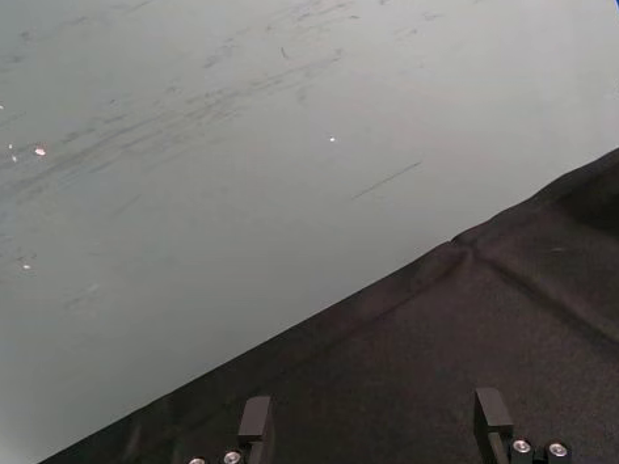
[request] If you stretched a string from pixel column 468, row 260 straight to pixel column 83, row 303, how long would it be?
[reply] 50 cm.
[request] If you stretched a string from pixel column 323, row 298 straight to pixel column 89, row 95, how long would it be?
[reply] 41 cm.
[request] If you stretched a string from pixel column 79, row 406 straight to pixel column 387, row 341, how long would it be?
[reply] 53 cm.
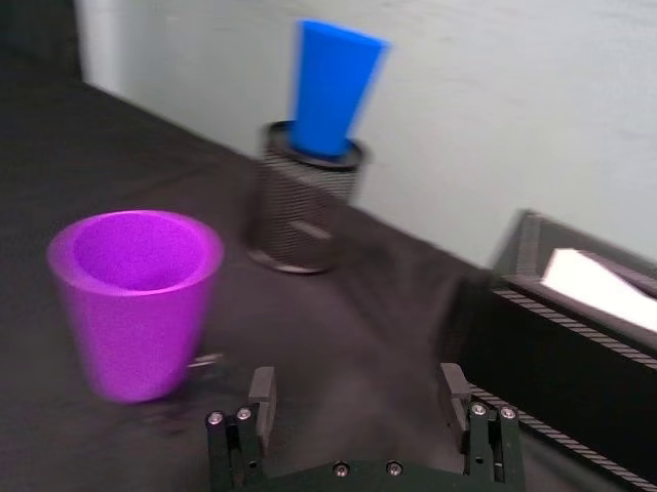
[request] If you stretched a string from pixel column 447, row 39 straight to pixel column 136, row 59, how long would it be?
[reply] 68 cm.
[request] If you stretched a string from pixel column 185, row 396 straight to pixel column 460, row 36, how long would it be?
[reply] 61 cm.
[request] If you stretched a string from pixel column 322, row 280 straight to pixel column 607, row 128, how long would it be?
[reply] 49 cm.
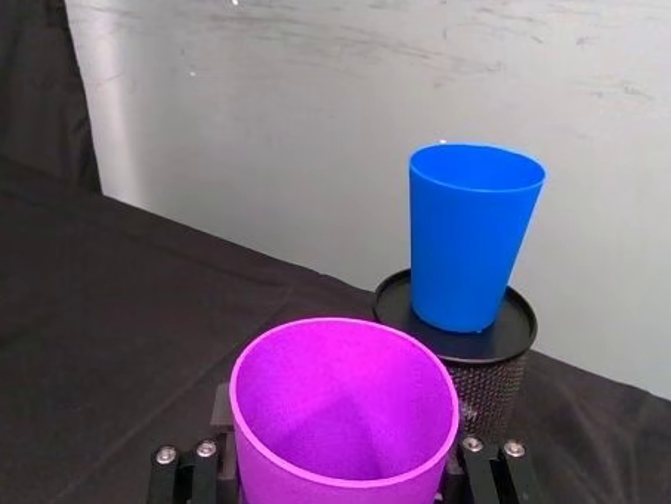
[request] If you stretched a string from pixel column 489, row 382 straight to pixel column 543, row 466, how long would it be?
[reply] 10 cm.
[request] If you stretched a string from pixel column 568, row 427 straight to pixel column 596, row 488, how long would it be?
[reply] 4 cm.
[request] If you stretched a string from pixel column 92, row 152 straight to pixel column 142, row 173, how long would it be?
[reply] 12 cm.
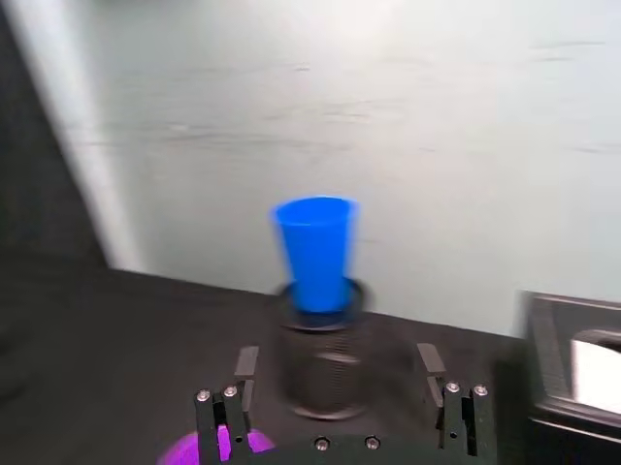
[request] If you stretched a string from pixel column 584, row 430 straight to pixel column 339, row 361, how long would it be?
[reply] 16 cm.
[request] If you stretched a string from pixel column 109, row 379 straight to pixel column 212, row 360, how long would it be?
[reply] 11 cm.
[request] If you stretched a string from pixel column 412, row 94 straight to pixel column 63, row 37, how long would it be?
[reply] 75 cm.
